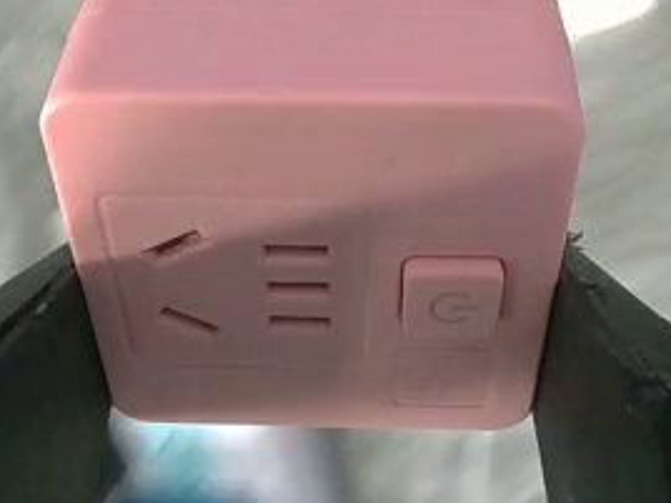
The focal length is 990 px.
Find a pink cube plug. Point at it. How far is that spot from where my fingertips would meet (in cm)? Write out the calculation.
Where the fingertips would meet: pixel (321, 255), depth ≈ 14.9 cm
Pink cube plug: pixel (314, 138), depth ≈ 10.6 cm
Forward = object depth - fingertip depth = 10.6 - 14.9 = -4.3 cm
Right of the fingertips ≈ 0.1 cm
Down from the fingertips ≈ -1.8 cm
Total distance = √(forward² + right² + down²) = √((-4.3)² + 0.1² + (-1.8)²) = 4.7 cm
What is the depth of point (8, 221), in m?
0.470
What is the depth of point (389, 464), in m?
0.379
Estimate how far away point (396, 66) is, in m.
0.107
